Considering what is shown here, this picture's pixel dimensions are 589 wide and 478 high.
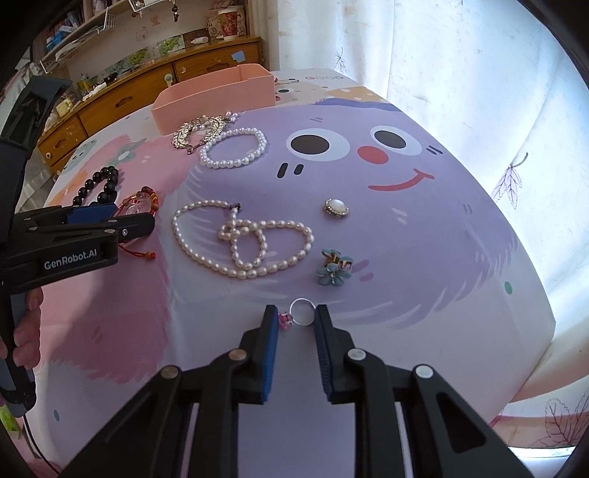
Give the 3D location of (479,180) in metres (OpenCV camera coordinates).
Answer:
(0.228, -0.091, 0.200)

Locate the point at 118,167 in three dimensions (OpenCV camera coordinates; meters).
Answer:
(-0.245, -0.119, 0.223)

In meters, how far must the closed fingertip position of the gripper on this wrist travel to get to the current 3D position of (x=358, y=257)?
0.06

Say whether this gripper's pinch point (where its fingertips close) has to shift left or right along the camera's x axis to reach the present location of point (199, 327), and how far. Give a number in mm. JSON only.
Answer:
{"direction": "left", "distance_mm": 61}

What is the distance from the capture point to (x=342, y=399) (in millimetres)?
64

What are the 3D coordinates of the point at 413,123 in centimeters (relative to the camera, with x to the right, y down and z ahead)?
(17.4, -19.3, 26.1)

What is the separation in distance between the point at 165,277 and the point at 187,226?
0.05m

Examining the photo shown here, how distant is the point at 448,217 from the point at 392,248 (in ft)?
0.25

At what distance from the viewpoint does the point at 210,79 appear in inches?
11.49

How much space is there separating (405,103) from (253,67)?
0.26 metres

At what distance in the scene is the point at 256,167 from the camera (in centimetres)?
19.9

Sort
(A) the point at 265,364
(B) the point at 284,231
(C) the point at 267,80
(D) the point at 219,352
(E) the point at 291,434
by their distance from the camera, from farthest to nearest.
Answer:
(C) the point at 267,80 > (B) the point at 284,231 > (D) the point at 219,352 > (E) the point at 291,434 > (A) the point at 265,364

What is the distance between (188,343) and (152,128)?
34.7 cm

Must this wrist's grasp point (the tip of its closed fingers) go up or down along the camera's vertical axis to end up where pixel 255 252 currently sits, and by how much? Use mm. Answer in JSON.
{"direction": "up", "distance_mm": 37}

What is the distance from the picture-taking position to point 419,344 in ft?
0.39

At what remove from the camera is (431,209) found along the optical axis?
173 mm

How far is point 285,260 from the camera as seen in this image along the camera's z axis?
148 mm

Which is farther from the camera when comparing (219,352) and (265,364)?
(219,352)

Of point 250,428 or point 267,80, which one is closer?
point 250,428

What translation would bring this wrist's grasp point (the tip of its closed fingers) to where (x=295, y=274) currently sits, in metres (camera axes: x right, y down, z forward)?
(-0.001, -0.023, 0.015)

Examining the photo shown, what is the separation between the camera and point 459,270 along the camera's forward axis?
143 millimetres

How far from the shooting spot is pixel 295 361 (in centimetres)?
11.8

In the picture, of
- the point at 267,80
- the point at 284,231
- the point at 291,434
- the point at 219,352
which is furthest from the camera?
the point at 267,80

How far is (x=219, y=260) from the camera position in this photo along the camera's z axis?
0.492 feet

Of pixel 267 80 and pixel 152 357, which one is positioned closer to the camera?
pixel 152 357

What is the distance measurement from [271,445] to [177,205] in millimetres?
196

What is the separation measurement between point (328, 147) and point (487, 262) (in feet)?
0.63
